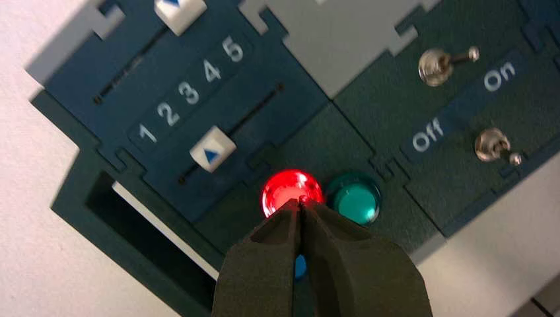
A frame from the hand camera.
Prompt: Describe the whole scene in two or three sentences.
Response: A dark control panel made of interlocking puzzle-like pieces lies at an angle on a pale surface. It has sliders beside a scale numbered 1 to 5, round red and green buttons, and metal toggle switches near On and Off labels. A dark gripper reaches in from the bottom edge of the photo, in front of the panel.

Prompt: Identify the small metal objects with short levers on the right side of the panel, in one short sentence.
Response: They are metal toggle switches.

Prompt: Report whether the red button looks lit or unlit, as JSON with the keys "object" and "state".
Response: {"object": "red button", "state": "lit"}

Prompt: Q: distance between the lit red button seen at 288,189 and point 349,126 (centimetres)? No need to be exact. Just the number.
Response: 4

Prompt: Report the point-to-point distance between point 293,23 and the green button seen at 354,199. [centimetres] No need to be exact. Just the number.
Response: 9

